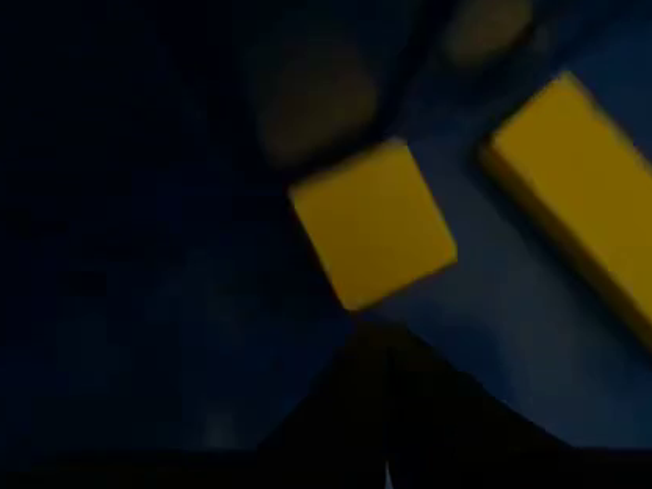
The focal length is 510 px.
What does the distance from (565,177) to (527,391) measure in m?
0.058

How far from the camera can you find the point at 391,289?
11.1cm

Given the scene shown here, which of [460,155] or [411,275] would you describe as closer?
[411,275]

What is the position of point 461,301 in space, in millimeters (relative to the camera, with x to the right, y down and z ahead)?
(37, 16, 139)

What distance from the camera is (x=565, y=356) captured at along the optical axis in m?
0.136

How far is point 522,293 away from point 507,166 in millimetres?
35

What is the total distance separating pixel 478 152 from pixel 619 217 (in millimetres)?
40

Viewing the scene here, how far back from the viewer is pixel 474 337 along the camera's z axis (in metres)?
0.137

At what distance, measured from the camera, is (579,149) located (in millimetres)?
133

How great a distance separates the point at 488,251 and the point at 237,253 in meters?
0.069

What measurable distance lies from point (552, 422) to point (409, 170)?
7.8 cm

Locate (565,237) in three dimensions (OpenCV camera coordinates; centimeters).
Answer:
(6.4, -0.2, 13.4)

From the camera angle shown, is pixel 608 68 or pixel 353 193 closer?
pixel 353 193

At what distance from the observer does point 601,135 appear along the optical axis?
13.3cm

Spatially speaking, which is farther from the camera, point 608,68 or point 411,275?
point 608,68

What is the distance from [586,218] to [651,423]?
58 mm

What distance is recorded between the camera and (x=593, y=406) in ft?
0.435

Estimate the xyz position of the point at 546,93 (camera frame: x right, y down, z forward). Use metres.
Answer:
(0.059, -0.040, 0.134)

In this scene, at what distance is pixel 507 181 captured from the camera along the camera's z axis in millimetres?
139

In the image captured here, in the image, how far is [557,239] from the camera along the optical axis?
0.137m

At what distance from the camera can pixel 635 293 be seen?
127 mm
